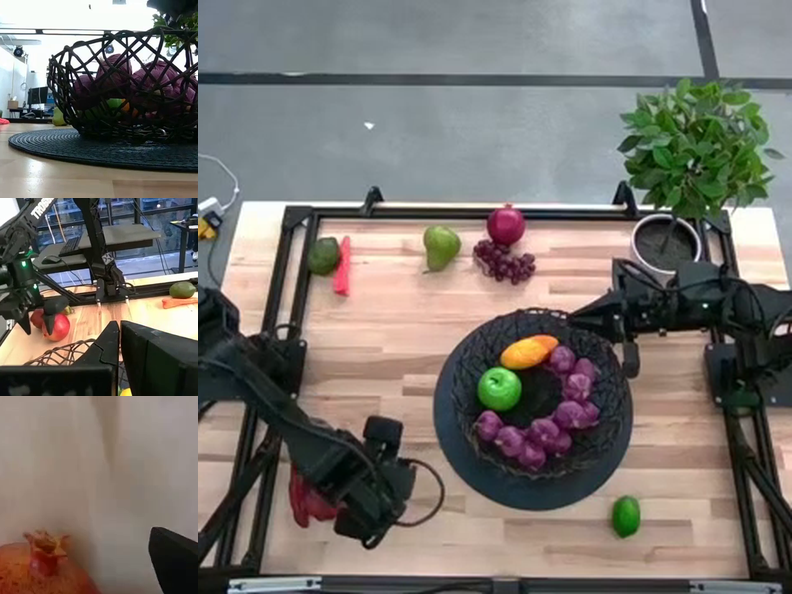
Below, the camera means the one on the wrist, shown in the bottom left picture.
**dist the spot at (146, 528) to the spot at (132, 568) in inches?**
approx. 1.0 inches

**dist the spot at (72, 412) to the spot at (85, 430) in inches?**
approx. 0.5 inches

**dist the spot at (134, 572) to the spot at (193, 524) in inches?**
approx. 1.8 inches

